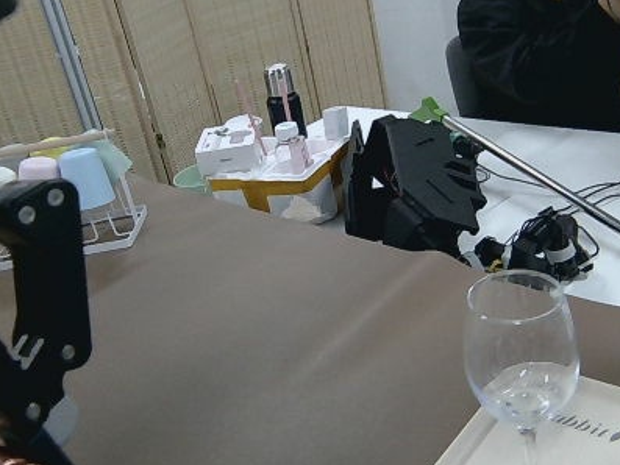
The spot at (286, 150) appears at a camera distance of 1.31 m.
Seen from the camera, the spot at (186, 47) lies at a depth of 2.18 m.
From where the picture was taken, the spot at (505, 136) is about 1.52 m away.
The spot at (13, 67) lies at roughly 1.81 m from the camera.
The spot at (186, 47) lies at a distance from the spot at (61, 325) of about 2.06 m.
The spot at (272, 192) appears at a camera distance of 1.27 m.
